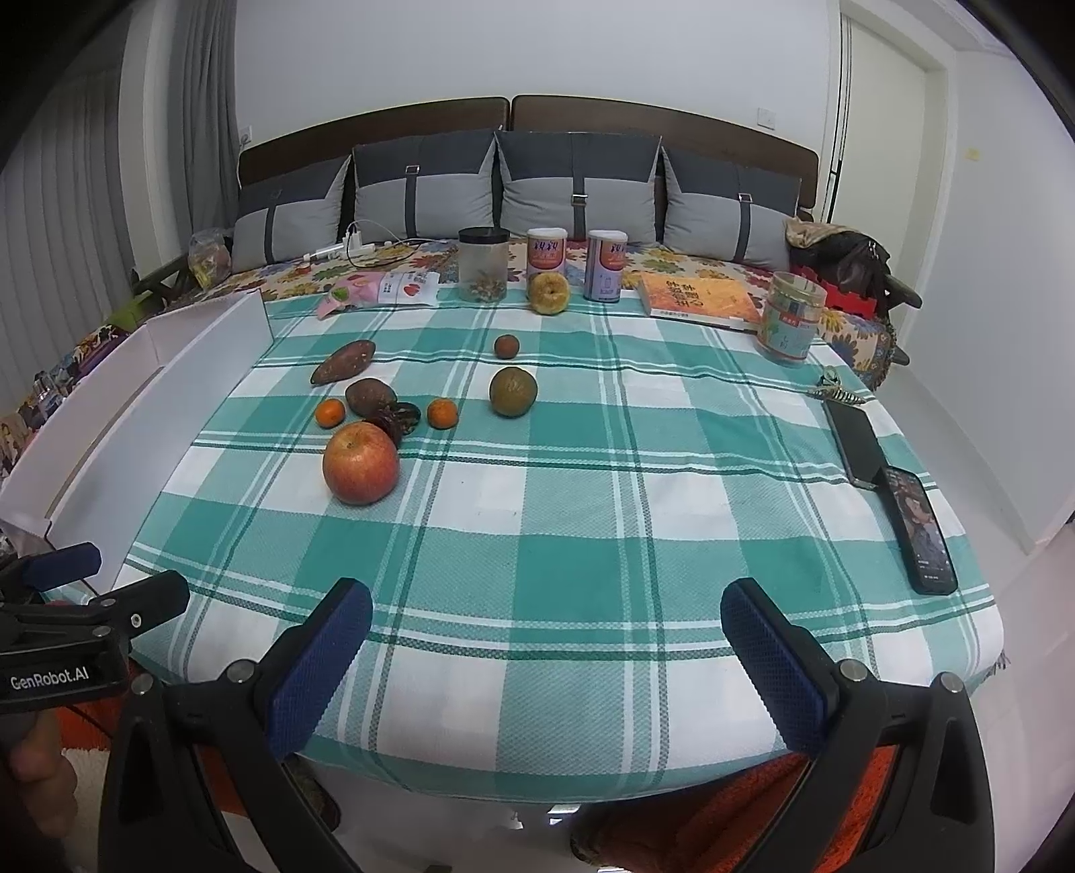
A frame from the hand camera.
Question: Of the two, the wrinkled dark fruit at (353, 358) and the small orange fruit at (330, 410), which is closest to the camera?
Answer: the small orange fruit

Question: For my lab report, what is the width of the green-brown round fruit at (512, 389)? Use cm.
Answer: 4.7 cm

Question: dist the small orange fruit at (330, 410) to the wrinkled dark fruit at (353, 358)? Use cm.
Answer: 10.2 cm

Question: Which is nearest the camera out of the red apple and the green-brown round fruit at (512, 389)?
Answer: the red apple

